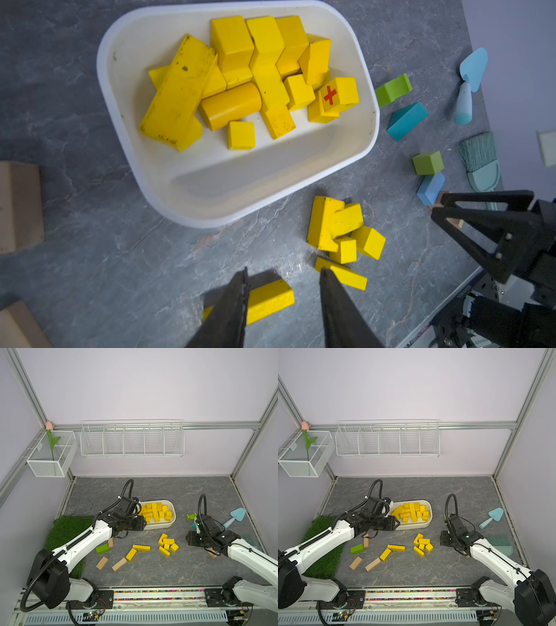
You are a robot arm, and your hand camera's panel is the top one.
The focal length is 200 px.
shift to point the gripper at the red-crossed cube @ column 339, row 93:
right 6.5 cm, up 6.2 cm
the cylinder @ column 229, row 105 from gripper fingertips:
16.1 cm
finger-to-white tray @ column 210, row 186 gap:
14.3 cm
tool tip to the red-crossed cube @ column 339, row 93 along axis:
16.6 cm
